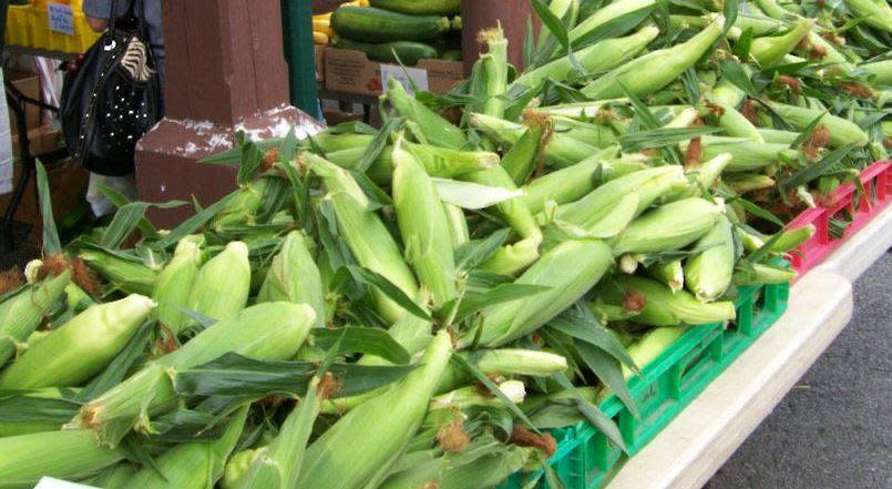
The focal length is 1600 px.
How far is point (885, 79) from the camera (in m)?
3.061
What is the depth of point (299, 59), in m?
3.200
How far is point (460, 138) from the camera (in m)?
2.293
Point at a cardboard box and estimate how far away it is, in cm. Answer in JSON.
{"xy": [376, 72], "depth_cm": 368.4}
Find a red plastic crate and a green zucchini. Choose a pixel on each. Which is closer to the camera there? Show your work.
Red plastic crate: pixel (842, 203), depth ≈ 265.6 cm
Green zucchini: pixel (386, 24), depth ≈ 363.8 cm
Depths: 265.6 < 363.8
Answer: red plastic crate
